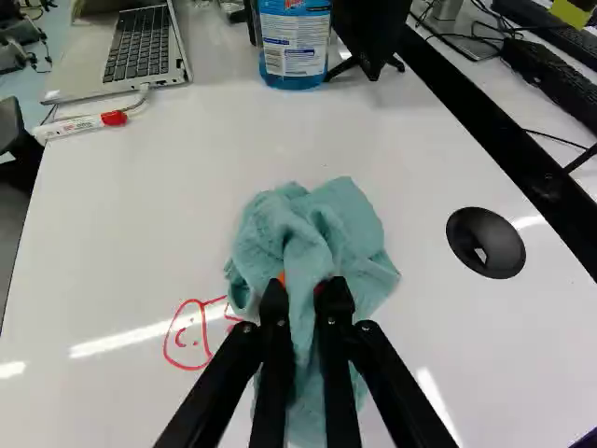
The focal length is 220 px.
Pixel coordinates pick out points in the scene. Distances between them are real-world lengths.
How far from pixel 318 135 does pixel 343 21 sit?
0.642 feet

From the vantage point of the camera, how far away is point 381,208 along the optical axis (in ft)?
0.883

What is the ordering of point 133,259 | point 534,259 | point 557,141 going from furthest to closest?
1. point 557,141
2. point 534,259
3. point 133,259

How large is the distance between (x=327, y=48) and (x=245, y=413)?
45.1 cm

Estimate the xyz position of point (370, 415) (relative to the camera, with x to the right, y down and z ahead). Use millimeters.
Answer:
(50, 145, 176)

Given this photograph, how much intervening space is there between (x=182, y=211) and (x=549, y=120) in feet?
1.876

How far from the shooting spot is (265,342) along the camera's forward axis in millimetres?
117

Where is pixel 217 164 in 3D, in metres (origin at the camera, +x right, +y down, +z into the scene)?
(-0.115, -0.088, 0.287)

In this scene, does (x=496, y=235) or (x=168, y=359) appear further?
(x=496, y=235)

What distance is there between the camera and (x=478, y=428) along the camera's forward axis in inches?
6.80

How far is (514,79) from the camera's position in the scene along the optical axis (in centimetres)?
40.3

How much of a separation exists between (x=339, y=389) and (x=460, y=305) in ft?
0.611

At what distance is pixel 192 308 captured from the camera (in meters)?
0.207

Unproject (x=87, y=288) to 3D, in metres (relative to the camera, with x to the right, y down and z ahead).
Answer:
(-0.210, 0.053, 0.209)

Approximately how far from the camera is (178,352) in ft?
0.622

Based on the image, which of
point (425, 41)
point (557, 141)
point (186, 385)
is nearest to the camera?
point (186, 385)

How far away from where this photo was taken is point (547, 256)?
0.815ft

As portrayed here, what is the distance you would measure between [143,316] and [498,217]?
1.310 ft

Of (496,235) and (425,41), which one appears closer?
(496,235)

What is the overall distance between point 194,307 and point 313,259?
13.6 centimetres

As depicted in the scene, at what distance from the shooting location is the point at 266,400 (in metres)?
0.090

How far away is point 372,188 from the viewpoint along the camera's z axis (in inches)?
11.13

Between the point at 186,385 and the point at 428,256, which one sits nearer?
the point at 186,385
